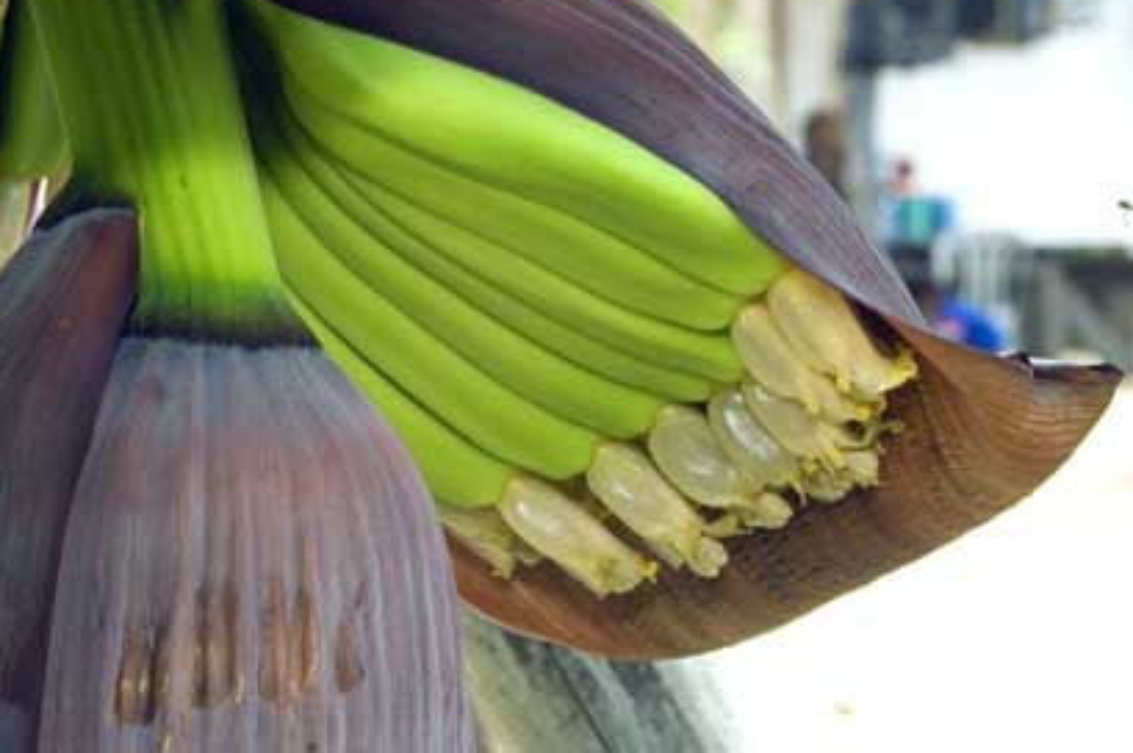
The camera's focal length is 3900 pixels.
**Question:** what length is the green banana at <524, 148>
**Answer:** 10.0 centimetres

**Question:** Work out how far the green banana at <524, 148> is from the camera's viewpoint.
**Answer:** 65.4 centimetres

**Question:** what depth is the green stem at <162, 139> at
**Answer:** 65.9 centimetres

